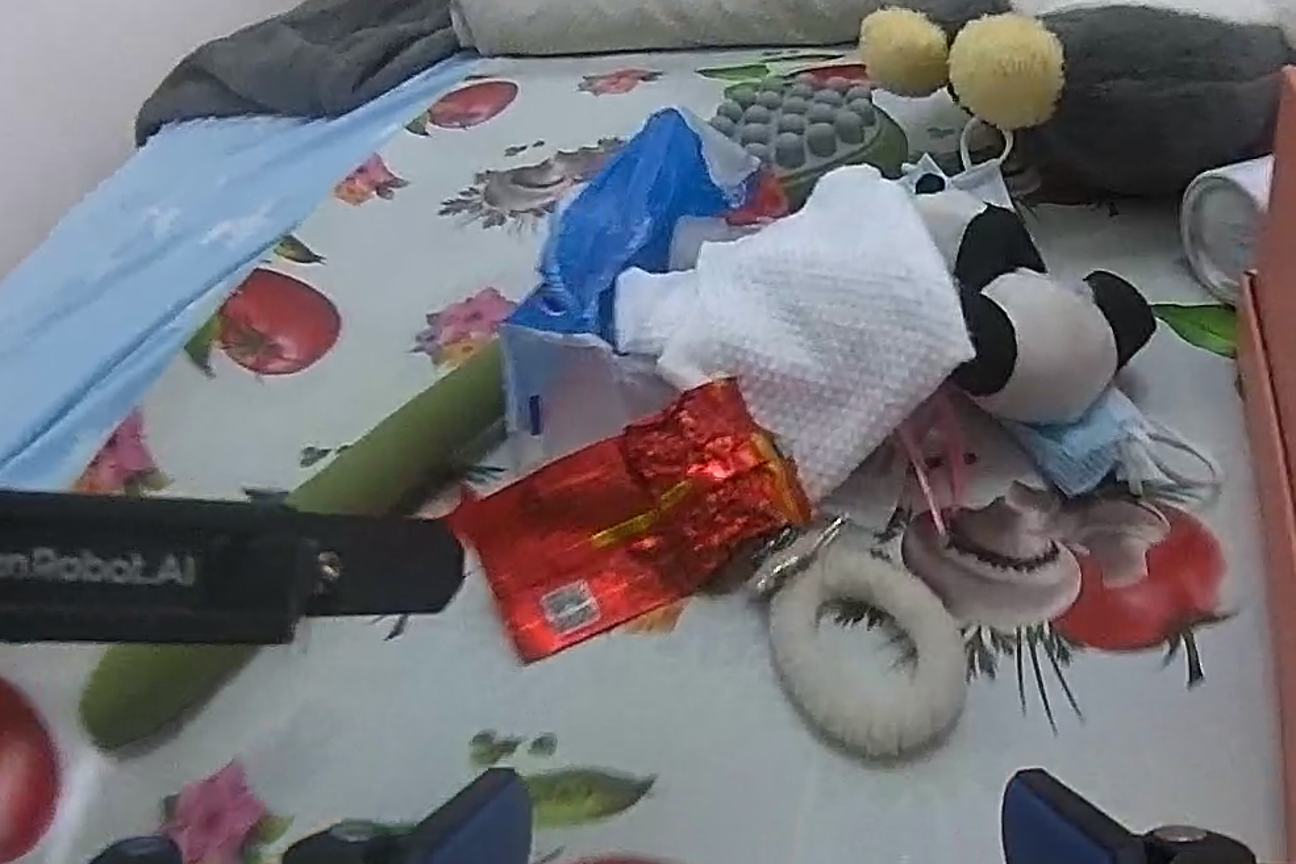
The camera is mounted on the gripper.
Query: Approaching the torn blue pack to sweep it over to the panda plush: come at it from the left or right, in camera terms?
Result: left
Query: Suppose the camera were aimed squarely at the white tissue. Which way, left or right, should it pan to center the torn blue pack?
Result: left
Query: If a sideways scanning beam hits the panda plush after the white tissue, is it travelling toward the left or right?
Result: right
